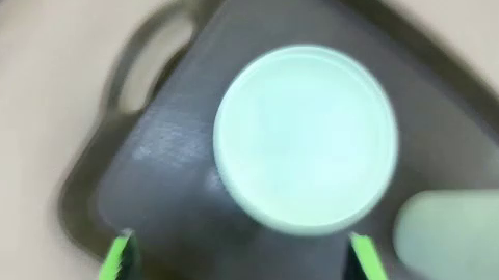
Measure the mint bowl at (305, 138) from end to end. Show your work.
Physical size ≈ 11.8 cm
Edges: (306, 44), (306, 235)
Size in the image = 235 - 44 = 191 px
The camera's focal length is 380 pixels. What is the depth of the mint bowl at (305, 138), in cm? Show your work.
Depth = focal length · physical size / size in the image = 380 · 11.8 / 191 = 23.5 cm
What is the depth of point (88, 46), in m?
0.267
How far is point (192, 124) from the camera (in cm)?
27.0
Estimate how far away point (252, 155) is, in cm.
23.5
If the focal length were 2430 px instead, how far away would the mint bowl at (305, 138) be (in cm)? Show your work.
Depth = focal length · physical size / size in the image = 2430 · 11.8 / 191 = 150.1 cm
